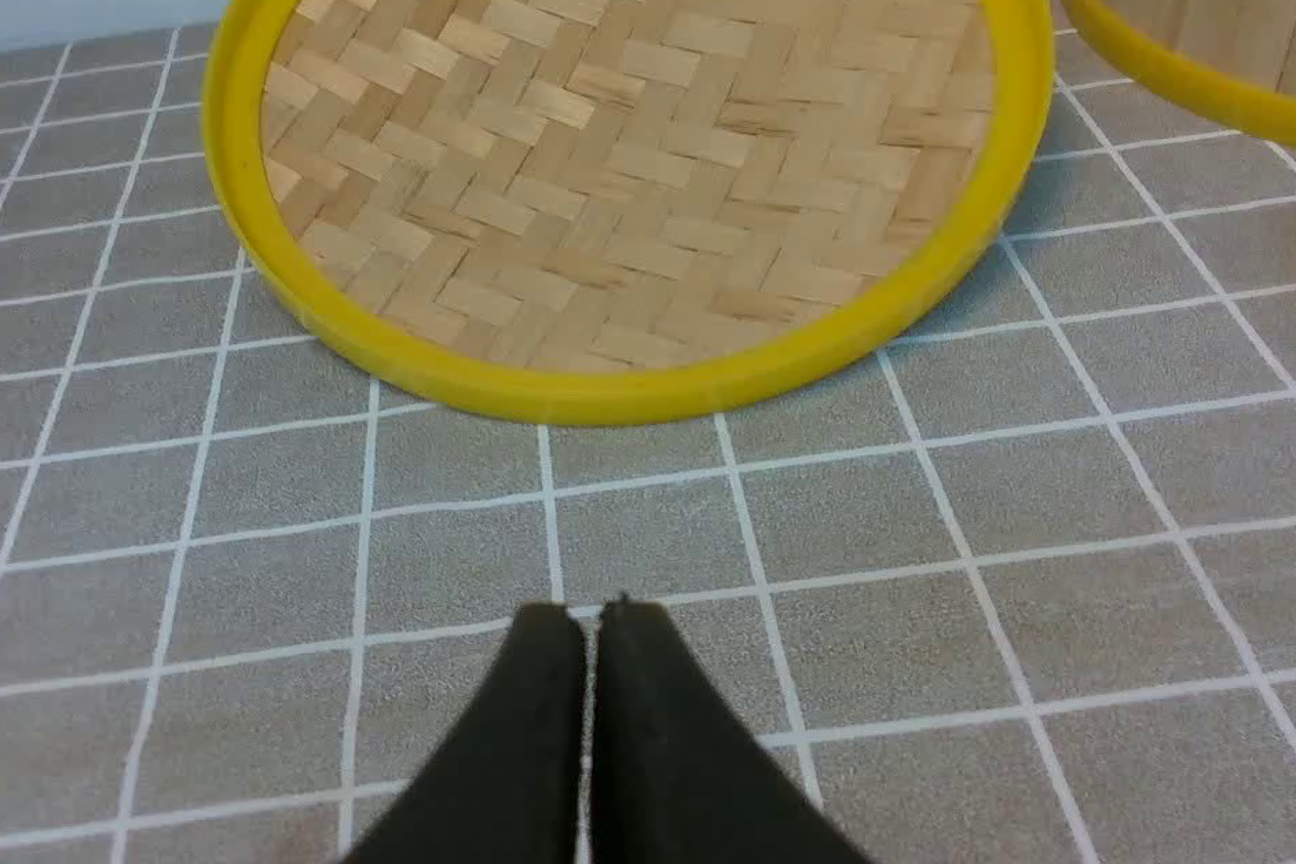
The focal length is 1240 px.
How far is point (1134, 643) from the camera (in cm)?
26.7
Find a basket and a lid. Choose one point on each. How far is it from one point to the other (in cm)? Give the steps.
Basket: at (1230, 11), depth ≈ 38.7 cm
Lid: at (626, 136), depth ≈ 38.5 cm
Difference in the image plane ≈ 19.1 cm
Depth difference = 38.7 − 38.5 = 0.2 cm
Straight-line distance = √(difference in the image plane² + depth difference²) = √(19.1² + 0.2²) = 19.1 cm
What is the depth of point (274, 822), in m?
0.255
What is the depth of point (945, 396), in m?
0.328
